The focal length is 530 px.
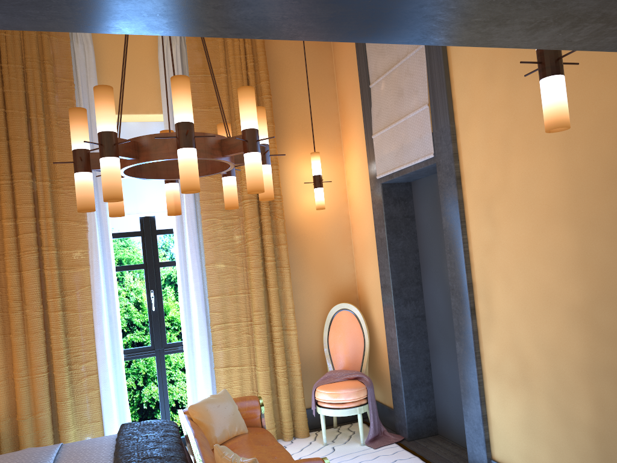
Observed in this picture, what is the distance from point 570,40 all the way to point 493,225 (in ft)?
6.17

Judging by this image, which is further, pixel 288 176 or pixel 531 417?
pixel 288 176

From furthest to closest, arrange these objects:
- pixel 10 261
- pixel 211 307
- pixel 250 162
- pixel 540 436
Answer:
pixel 211 307, pixel 10 261, pixel 540 436, pixel 250 162

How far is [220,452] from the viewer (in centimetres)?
271

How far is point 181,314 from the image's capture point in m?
4.65

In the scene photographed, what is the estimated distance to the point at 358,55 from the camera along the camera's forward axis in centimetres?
469

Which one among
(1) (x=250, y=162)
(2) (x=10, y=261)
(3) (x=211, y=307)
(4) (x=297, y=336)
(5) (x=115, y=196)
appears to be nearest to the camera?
(5) (x=115, y=196)

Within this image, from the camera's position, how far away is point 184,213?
183 inches

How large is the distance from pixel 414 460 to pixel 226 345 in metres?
1.81

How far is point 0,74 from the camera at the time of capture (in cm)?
421

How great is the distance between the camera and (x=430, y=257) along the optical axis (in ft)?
14.4

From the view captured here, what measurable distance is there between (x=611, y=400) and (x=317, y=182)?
305cm

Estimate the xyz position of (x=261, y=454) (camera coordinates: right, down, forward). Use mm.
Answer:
(-295, 1321, 3329)

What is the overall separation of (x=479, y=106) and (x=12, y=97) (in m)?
3.50

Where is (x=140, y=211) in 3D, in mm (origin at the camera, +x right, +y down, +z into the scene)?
(-1527, -280, 4860)

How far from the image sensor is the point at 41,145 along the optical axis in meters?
4.25

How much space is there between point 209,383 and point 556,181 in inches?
126

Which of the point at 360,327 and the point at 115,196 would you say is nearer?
the point at 115,196

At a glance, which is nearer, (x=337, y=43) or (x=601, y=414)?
(x=601, y=414)

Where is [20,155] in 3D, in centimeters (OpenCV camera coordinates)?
(-226, -68, 418)

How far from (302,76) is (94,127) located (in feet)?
6.53

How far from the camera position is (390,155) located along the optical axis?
4.27 metres

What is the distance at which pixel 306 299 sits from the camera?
508 centimetres
